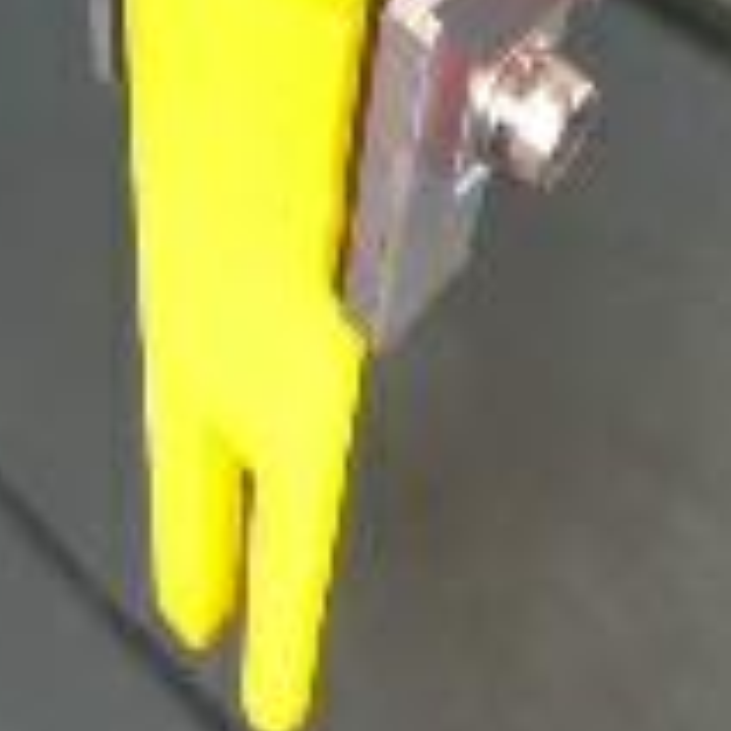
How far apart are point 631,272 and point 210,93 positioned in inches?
7.42

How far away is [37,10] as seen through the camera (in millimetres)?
369

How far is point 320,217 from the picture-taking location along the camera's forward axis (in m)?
0.13

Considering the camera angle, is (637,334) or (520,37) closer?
(520,37)

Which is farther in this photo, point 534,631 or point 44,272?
point 44,272

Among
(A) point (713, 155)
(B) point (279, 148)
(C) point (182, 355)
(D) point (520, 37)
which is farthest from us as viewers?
(A) point (713, 155)

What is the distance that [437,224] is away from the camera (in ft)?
0.41

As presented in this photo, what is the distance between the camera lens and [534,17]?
109 mm

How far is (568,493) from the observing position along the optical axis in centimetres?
30.9

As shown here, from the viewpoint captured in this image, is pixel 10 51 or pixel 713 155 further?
pixel 10 51

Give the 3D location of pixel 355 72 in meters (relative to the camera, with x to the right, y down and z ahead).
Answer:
(-0.001, -0.024, 0.121)

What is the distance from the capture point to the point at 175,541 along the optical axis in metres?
0.22

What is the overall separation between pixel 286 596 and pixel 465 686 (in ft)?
0.44

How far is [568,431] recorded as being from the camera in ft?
1.01

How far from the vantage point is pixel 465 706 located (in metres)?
0.32

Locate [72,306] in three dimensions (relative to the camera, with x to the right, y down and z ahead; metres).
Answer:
(-0.102, -0.015, 0.366)

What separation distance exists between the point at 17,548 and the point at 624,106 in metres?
0.23

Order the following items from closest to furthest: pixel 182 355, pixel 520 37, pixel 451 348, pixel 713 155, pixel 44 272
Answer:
pixel 520 37 < pixel 182 355 < pixel 713 155 < pixel 451 348 < pixel 44 272

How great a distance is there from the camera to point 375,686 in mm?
328

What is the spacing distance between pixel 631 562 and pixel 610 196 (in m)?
0.07

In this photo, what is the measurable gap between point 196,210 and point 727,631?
196 millimetres

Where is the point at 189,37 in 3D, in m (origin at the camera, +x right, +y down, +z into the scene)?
(-0.022, -0.031, 0.136)

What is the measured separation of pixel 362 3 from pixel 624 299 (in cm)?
19.9
